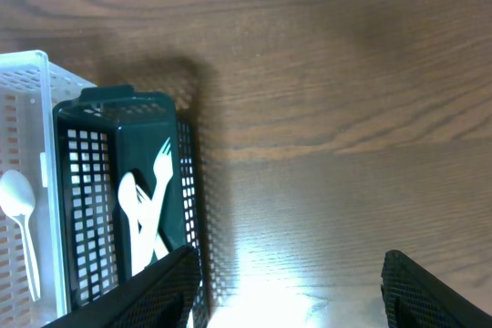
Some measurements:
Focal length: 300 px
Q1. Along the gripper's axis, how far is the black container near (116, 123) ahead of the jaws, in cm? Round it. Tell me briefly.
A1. I'd say 27 centimetres.

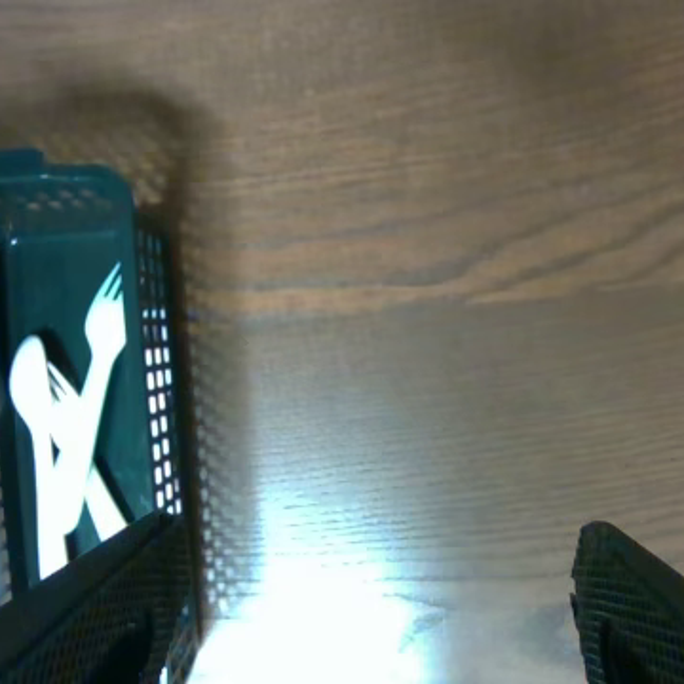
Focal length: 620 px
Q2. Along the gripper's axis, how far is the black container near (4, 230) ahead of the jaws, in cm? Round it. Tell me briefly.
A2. I'd say 27 centimetres.

